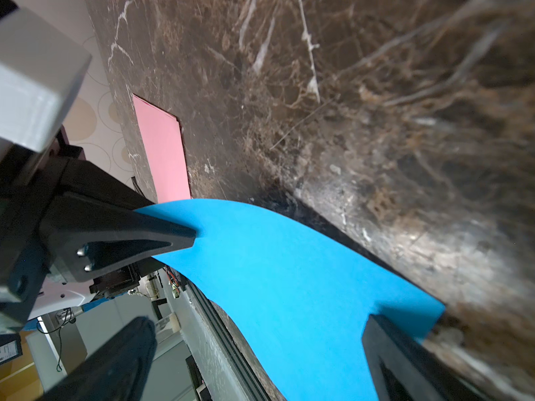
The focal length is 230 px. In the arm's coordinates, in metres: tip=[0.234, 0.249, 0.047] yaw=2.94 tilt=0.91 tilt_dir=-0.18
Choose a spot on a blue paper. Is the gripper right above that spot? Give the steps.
Blue paper: pixel (299, 291)
Going straight down, the gripper lands at: (317, 283)
Offset right in the image ≈ -0.011 m
Offset up in the image ≈ -0.013 m
Image right, in the arm's axes = (cos(yaw), sin(yaw)) = (cos(2.94), sin(2.94)) = (-0.980, 0.200)
Image up, in the arm's axes = (-sin(yaw), cos(yaw)) = (-0.200, -0.980)
Move = offset right × image right + offset up × image up = -0.011 × (-0.980, 0.200) + (-0.013) × (-0.200, -0.980) = (0.013, 0.011) m
New position = tip + move = (0.234, 0.249) + (0.013, 0.011) = (0.247, 0.260) m
Length of the move = √(0.013² + 0.011²) = 0.017 m
Lined up (within 0.02 m)? 0.017 < 0.02, so yes
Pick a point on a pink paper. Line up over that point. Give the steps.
Pink paper: pixel (159, 126)
Going straight down, the gripper lands at: (317, 283)
Offset right in the image ≈ -0.248 m
Offset up in the image ≈ 0.037 m
Image right, in the arm's axes = (cos(yaw), sin(yaw)) = (cos(2.94), sin(2.94)) = (-0.980, 0.200)
Image up, in the arm's axes = (-sin(yaw), cos(yaw)) = (-0.200, -0.980)
Move = offset right × image right + offset up × image up = -0.248 × (-0.980, 0.200) + 0.037 × (-0.200, -0.980) = (0.236, -0.086) m
New position = tip + move = (0.234, 0.249) + (0.236, -0.086) = (0.470, 0.163) m
Length of the move = √(0.236² + (-0.086)²) = 0.251 m
Lined up already (within 0.02 m)? 0.251 ≥ 0.02, so no
